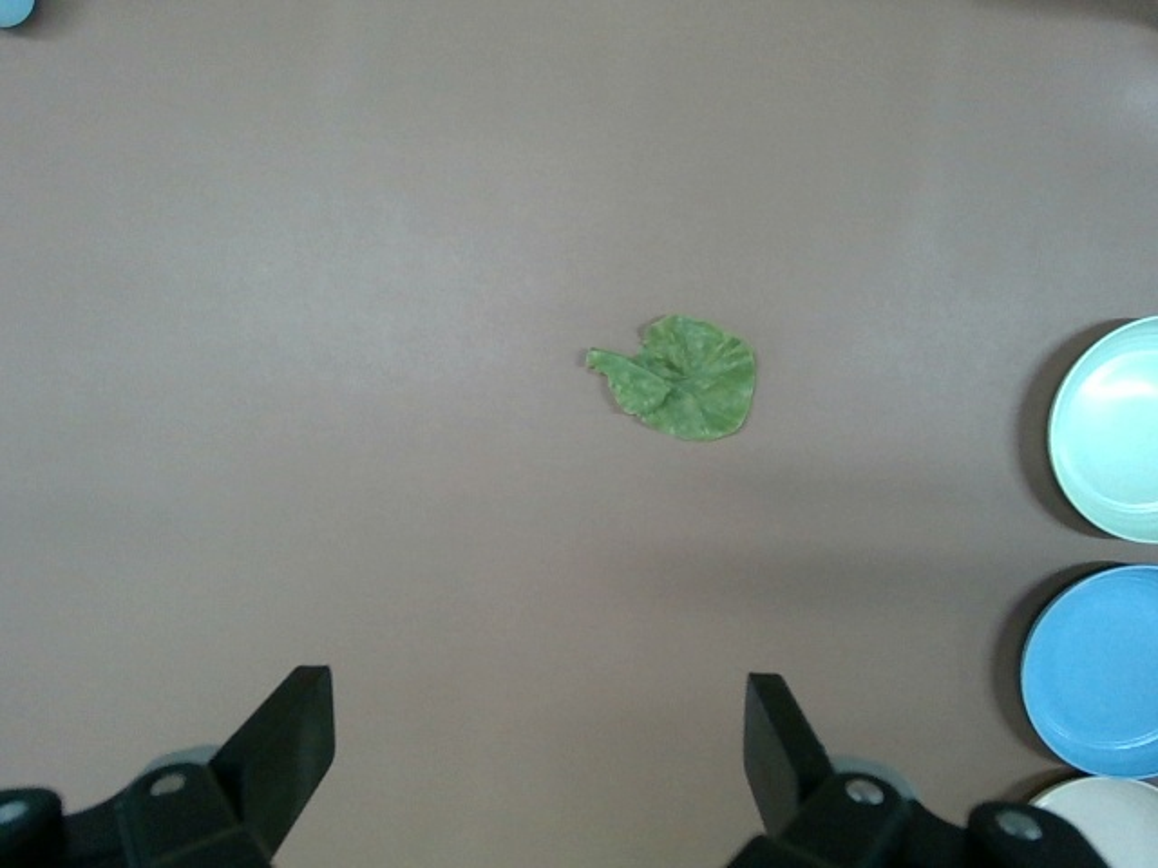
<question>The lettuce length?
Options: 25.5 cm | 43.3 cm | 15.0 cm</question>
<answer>15.0 cm</answer>
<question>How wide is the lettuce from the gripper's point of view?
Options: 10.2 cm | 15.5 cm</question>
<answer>10.2 cm</answer>
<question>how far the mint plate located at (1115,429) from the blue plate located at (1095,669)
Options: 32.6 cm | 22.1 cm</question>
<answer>22.1 cm</answer>
